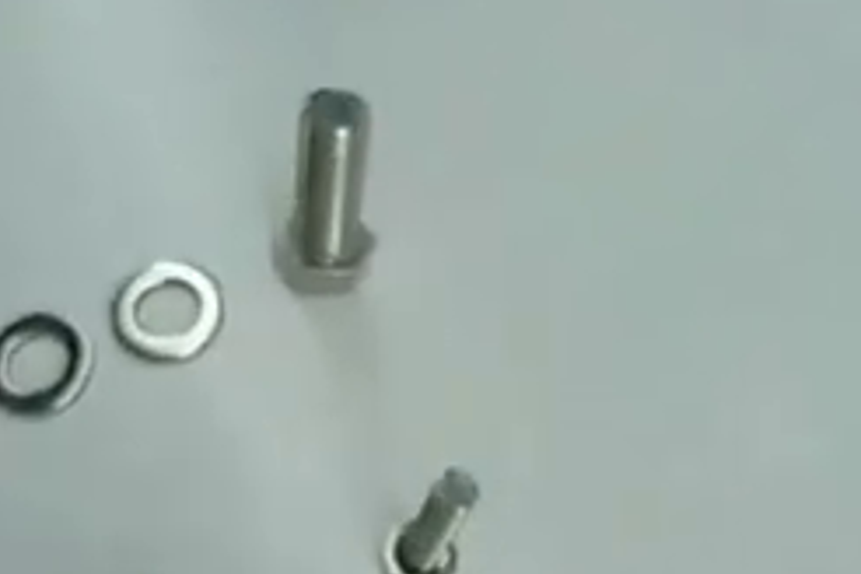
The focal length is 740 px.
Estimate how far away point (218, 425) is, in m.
0.214
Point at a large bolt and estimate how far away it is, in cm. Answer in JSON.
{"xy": [320, 243], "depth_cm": 22.7}
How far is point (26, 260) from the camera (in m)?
0.239
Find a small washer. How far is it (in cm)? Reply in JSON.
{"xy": [166, 274], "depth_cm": 23.9}
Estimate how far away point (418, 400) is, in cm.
22.3
